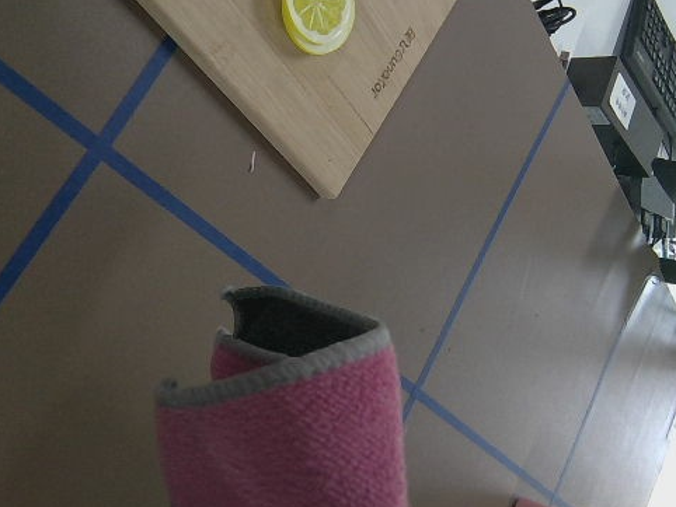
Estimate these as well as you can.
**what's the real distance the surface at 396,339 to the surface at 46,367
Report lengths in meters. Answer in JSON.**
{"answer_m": 0.316}

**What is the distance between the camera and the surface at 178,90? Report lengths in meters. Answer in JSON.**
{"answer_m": 0.409}

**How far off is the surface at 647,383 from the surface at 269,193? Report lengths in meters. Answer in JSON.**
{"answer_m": 0.861}

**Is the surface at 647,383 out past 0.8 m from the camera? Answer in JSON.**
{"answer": true}

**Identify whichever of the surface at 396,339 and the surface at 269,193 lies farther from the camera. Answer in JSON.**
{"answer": "surface at 396,339"}

